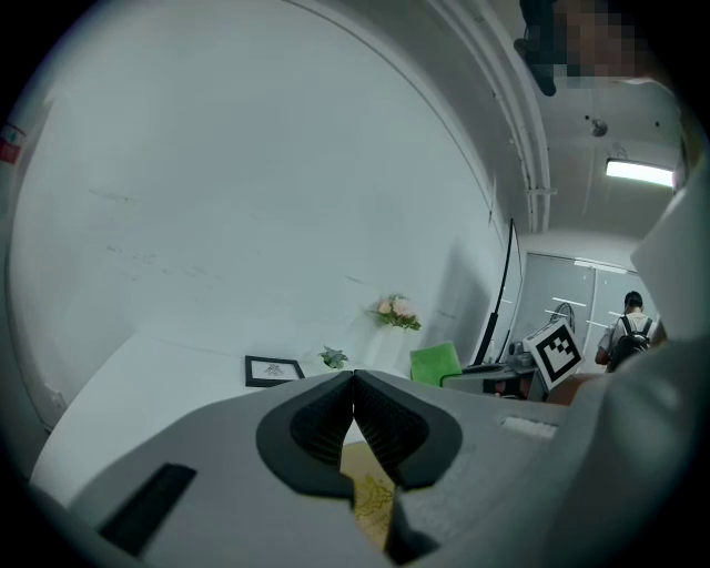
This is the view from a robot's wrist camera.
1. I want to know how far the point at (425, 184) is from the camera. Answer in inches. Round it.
The point at (425, 184) sits about 27in away.
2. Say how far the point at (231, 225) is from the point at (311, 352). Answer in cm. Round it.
roughly 43cm
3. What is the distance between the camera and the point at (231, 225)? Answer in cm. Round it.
The camera is 34cm from the point at (231, 225).
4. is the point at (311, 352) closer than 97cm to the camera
yes
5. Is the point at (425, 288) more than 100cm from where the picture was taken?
no
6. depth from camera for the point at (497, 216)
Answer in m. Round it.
About 1.53m.
